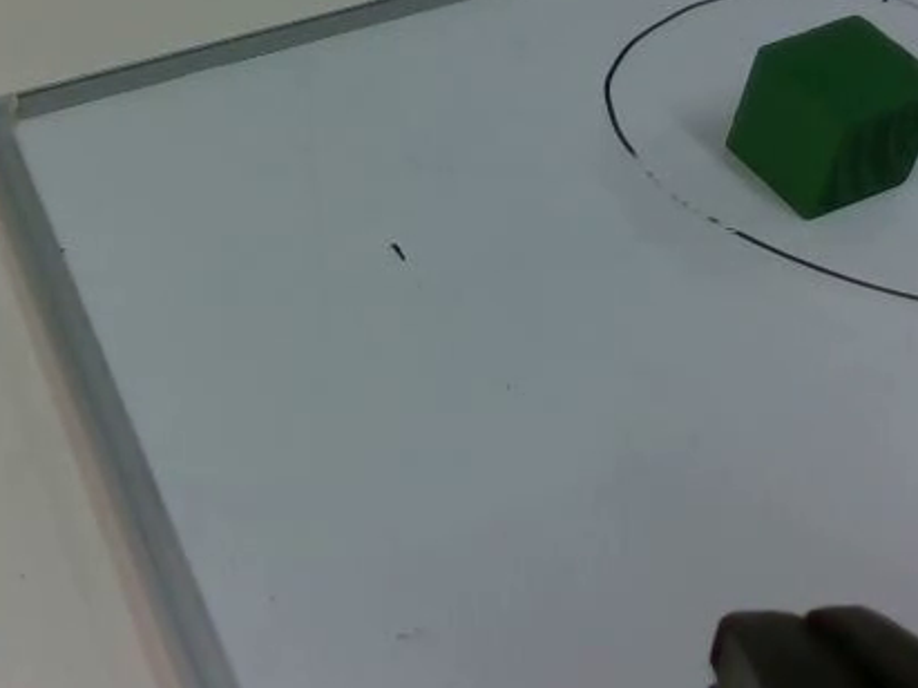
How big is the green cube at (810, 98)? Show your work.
True span ≈ 7.6 cm
Edge pixels: (758, 56), (906, 175)
Span in the image = √((906 - 758)² + (175 - 56)²) = 190 px
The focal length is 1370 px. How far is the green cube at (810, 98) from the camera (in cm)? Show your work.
Depth = focal length × true span / span in the image = 1370 × 7.6 / 190 = 54.8 cm
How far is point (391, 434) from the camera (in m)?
0.468
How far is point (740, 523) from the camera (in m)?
0.444
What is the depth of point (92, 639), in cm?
41.8
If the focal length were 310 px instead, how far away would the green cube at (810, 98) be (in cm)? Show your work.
Depth = focal length × true span / span in the image = 310 × 7.6 / 190 = 12.4 cm
